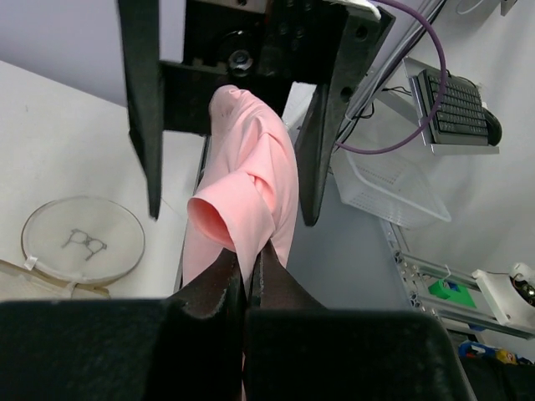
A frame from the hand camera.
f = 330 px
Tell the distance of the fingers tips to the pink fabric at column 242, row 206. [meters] Approximately 0.038 m.
